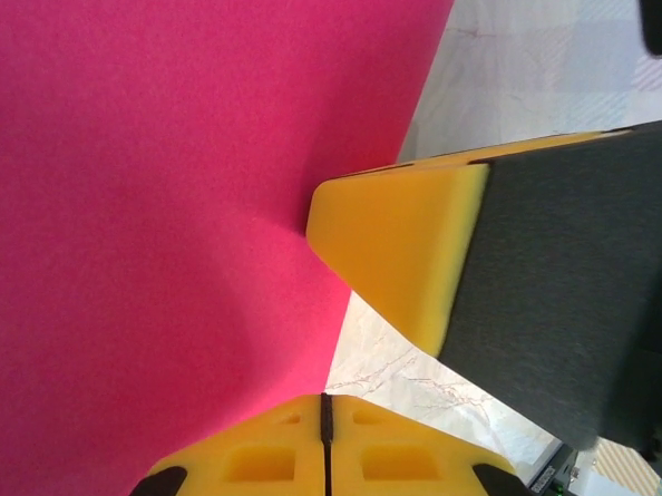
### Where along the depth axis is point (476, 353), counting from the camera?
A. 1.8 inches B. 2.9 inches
B

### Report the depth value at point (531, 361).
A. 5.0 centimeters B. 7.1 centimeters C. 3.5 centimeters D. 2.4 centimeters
B

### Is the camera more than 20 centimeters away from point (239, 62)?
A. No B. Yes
A

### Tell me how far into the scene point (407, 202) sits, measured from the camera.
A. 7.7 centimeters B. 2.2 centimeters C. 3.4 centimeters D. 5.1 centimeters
A

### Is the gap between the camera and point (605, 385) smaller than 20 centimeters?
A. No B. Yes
B

